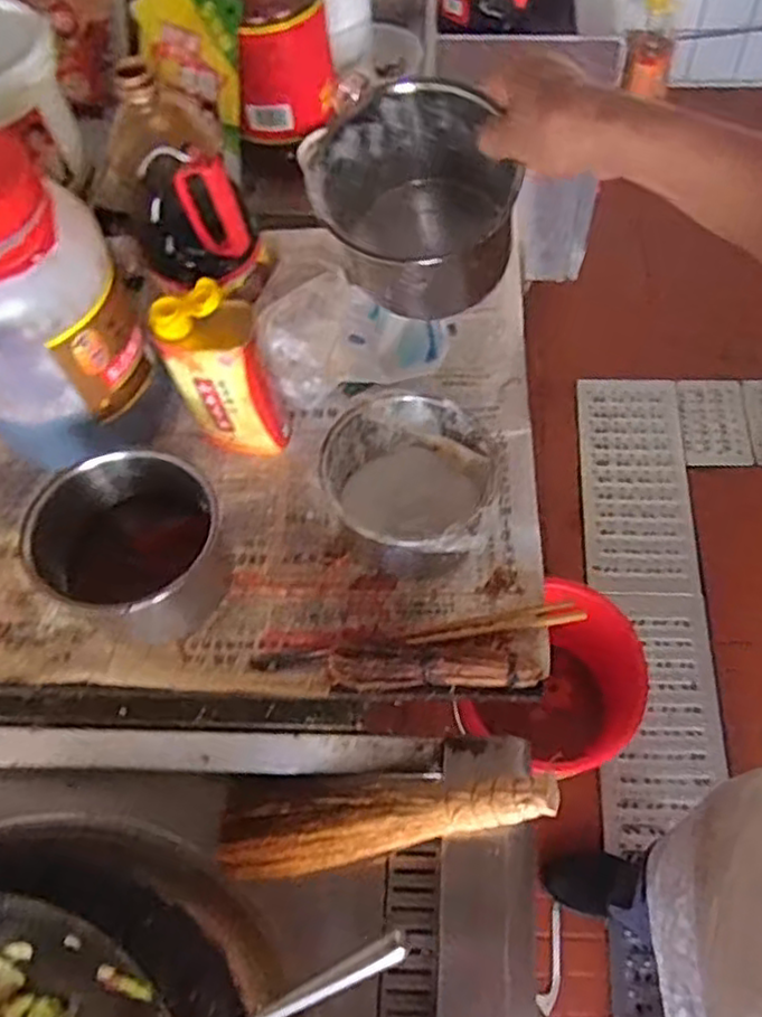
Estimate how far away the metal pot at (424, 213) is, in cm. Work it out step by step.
Edges: (413, 76), (413, 320)
Real span across the line of sight: about 19.7 cm
Apparent span = 320 - 76 = 244 px
Focal length: about 750 px
Distance = focal length * real span / apparent span = 750 * 19.7 / 244 = 60.6 cm
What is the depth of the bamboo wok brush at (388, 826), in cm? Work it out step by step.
Edges: (220, 832), (555, 815)
Real span across the line of sight: about 29.2 cm
Apparent span = sqrt((555 - 220)^2 + (832 - 815)^2) = 335 px
Distance = focal length * real span / apparent span = 750 * 29.2 / 335 = 65.4 cm
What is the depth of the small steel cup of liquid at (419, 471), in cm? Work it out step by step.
Edges: (318, 471), (498, 471)
Real span across the line of sight: about 16.5 cm
Apparent span = 498 - 318 = 180 px
Distance = focal length * real span / apparent span = 750 * 16.5 / 180 = 68.8 cm
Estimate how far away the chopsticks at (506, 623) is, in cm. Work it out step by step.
Edges: (404, 638), (584, 611)
Real span across the line of sight: about 16.3 cm
Apparent span = sqrt((584 - 404)^2 + (638 - 611)^2) = 182 px
Distance = focal length * real span / apparent span = 750 * 16.3 / 182 = 67.2 cm
